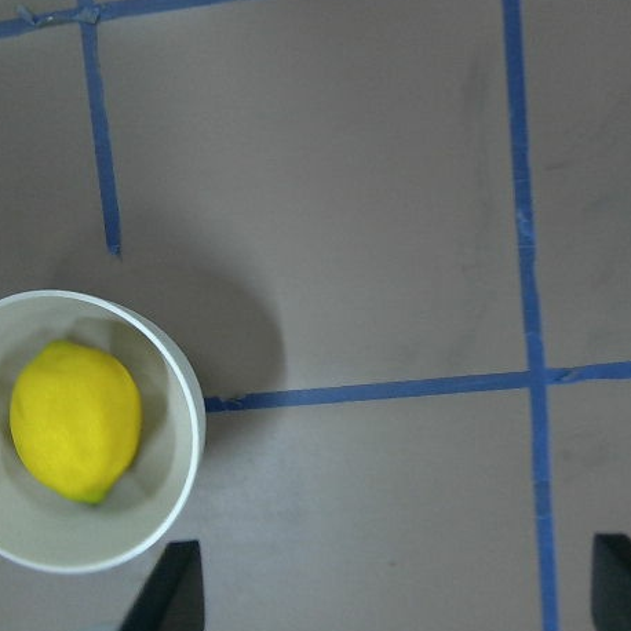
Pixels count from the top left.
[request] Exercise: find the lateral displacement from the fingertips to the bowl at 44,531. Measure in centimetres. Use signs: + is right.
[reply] -18.2
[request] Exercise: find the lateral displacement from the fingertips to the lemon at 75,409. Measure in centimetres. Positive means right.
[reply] -15.8
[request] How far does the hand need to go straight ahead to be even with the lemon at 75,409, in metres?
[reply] 0.183
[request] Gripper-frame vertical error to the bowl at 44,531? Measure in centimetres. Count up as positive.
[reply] -8.2
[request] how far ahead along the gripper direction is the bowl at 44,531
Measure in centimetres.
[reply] 19.1
